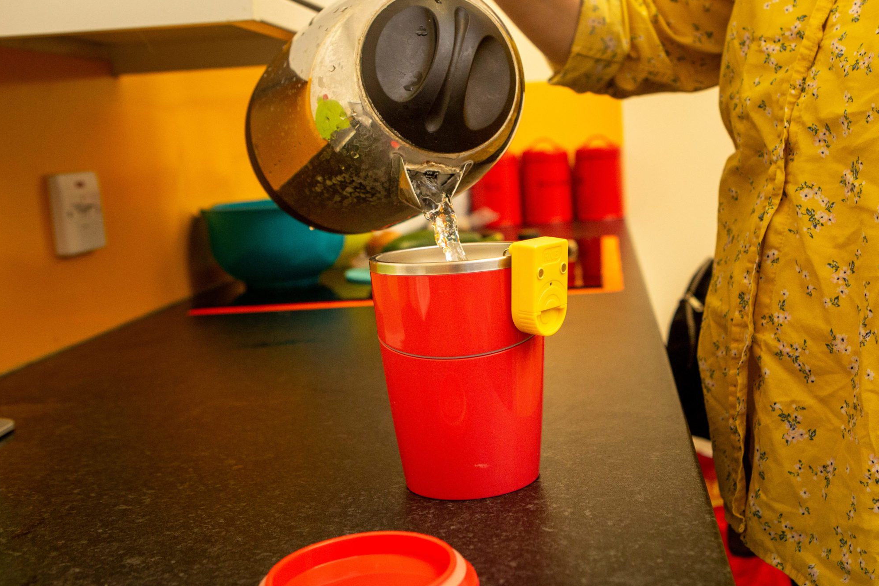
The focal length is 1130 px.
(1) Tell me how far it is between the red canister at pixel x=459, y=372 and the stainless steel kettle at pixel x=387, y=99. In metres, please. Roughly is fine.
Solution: 0.16
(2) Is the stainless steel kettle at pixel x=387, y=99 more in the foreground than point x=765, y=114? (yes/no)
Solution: yes
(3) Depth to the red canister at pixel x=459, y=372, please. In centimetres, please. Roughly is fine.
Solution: 63
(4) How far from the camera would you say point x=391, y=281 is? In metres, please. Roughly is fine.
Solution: 0.64
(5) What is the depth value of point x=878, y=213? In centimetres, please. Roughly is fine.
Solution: 74
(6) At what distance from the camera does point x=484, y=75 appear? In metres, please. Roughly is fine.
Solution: 0.67
